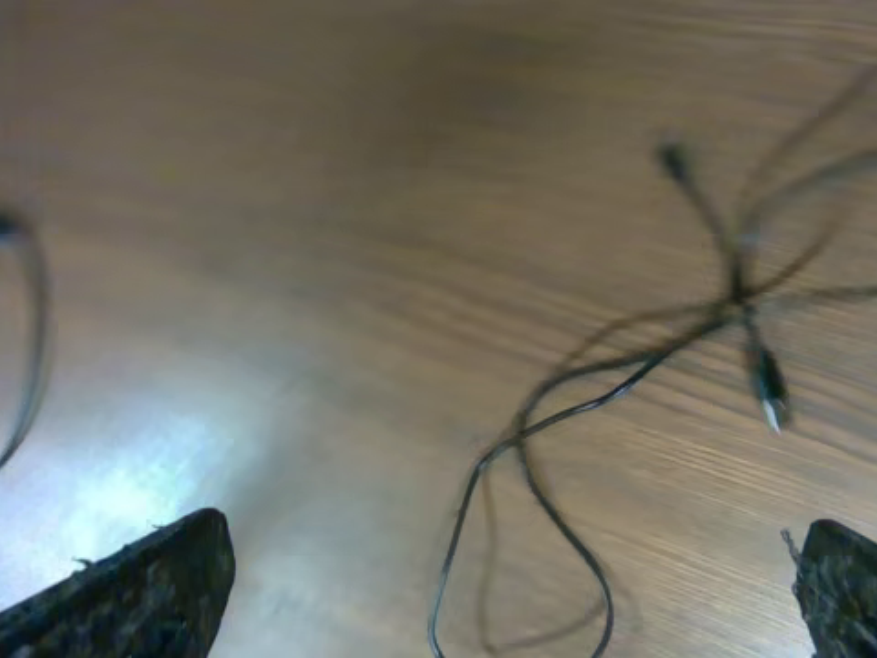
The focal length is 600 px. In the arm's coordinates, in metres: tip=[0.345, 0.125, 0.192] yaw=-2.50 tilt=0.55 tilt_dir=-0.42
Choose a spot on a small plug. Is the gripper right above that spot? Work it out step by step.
Small plug: pixel (768, 381)
Going straight down, the gripper lands at: (642, 419)
Gap right in the image ≈ 0.057 m
Gap up in the image ≈ 0.020 m
Image right, in the arm's axes = (cos(yaw), sin(yaw)) = (cos(-2.50), sin(-2.50)) = (-0.801, -0.598)
Image up, in the arm's axes = (-sin(yaw), cos(yaw)) = (0.598, -0.801)
Move = gap right × image right + gap up × image up = 0.057 × (-0.801, -0.598) + 0.020 × (0.598, -0.801) = (-0.034, -0.050) m
Target = tip + move = (0.345, 0.125) + (-0.034, -0.050) = (0.311, 0.075) m
Distance to move = √((-0.034)² + (-0.050)²) = 0.060 m
Lined up (within 0.02 m)? 0.060 ≥ 0.02, so no
